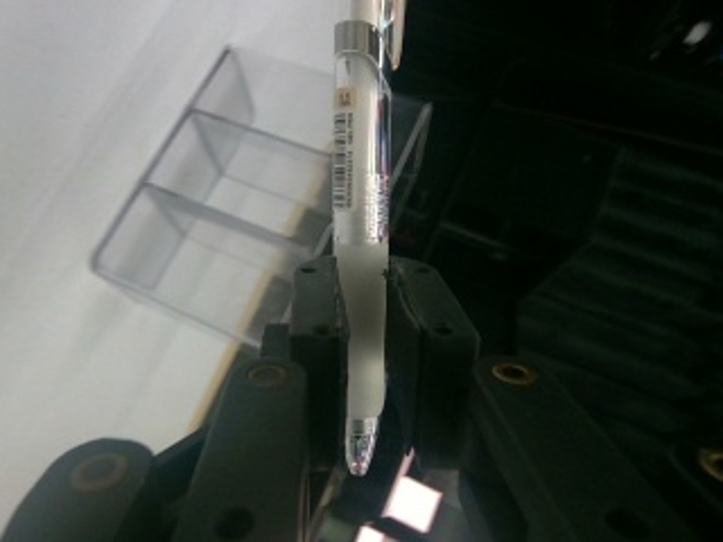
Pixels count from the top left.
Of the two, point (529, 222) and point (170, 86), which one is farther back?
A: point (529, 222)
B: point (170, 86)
A

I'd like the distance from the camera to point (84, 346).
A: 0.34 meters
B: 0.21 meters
B

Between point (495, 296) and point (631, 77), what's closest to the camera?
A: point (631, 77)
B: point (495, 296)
A

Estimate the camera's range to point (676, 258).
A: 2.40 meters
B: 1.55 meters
B

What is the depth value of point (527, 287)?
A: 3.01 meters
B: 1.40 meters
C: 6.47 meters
B

